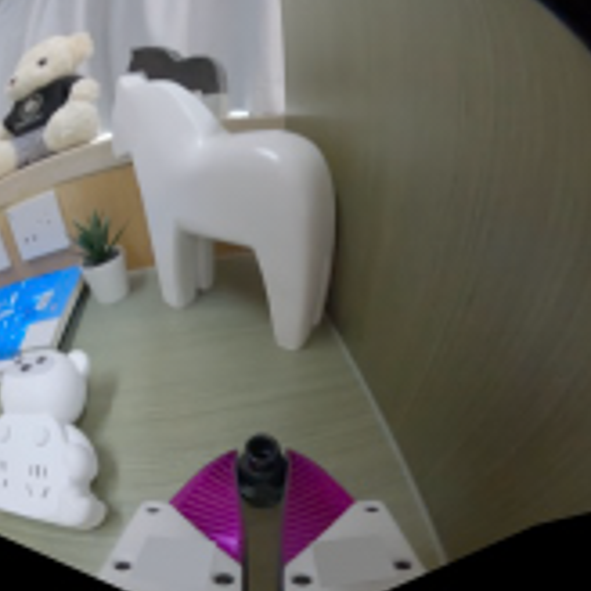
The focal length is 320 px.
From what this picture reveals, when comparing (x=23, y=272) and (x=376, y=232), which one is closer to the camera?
(x=376, y=232)

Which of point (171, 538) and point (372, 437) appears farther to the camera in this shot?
point (372, 437)

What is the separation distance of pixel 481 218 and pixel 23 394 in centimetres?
30.7

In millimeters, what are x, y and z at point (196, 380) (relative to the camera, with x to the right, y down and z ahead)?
(-86, 73, 258)

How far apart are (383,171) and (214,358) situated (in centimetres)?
21.3

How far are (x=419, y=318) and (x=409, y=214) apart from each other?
6.2 centimetres

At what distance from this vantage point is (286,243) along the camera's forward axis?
22.9cm

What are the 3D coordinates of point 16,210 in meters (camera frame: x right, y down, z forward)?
(-0.365, -0.131, 0.283)

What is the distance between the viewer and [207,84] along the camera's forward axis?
33.9cm

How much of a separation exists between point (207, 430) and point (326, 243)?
0.585 feet

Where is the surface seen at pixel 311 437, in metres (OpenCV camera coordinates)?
(0.014, 0.106, 0.220)

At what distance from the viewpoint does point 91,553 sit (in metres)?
0.121

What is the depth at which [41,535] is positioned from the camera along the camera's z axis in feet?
0.380

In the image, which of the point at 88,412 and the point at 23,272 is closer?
the point at 88,412

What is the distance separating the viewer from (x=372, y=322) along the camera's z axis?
0.783 feet

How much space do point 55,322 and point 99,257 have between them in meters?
0.094

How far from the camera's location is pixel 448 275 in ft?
0.489

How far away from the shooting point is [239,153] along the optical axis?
0.693 feet

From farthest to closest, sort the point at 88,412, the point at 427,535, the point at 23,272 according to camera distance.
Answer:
the point at 23,272, the point at 88,412, the point at 427,535

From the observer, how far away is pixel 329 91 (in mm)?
225

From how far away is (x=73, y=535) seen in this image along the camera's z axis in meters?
0.127

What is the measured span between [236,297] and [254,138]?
19.0cm

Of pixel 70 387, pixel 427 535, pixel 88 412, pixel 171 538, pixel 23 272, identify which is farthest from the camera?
pixel 23 272
